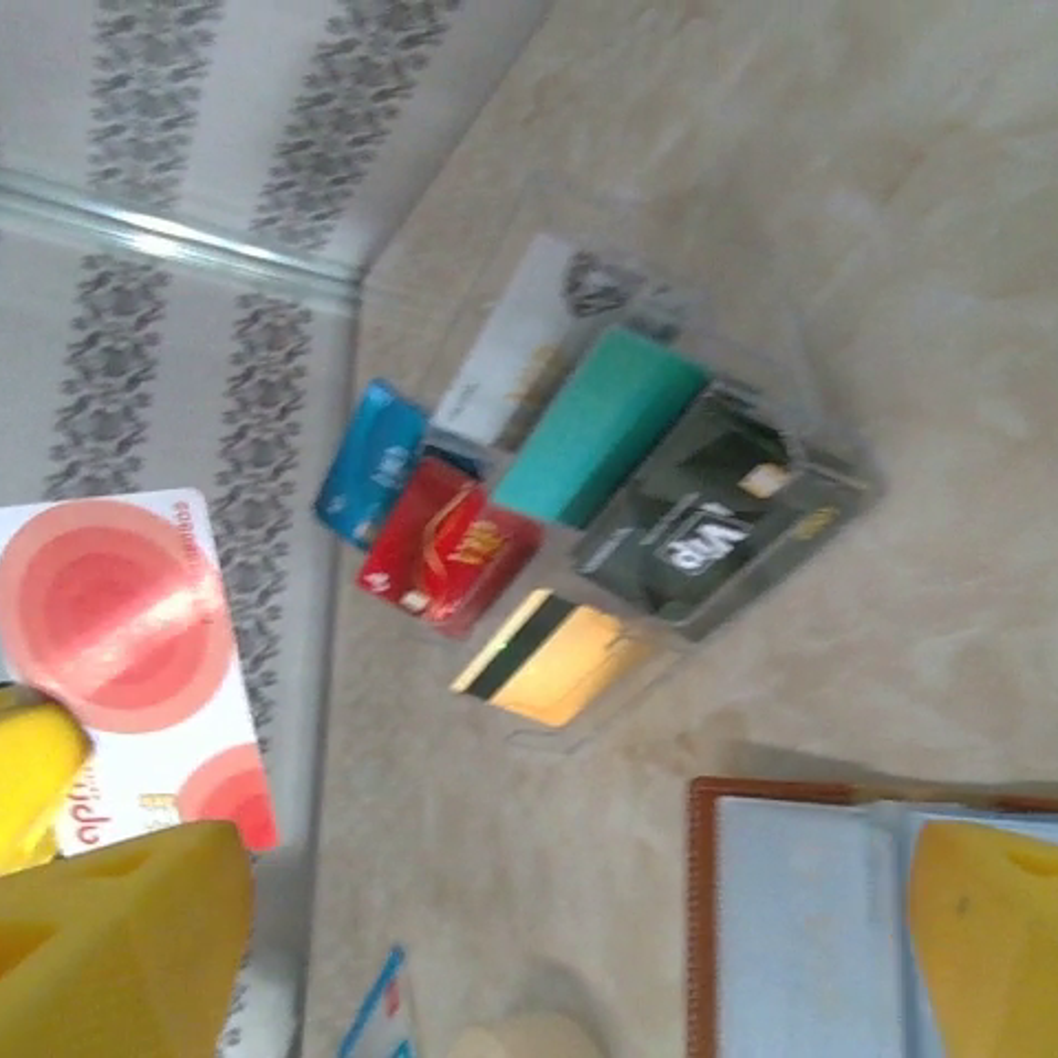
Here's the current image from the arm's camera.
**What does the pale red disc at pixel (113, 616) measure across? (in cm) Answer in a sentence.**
The width across the pale red disc at pixel (113, 616) works out to 5.4 cm.

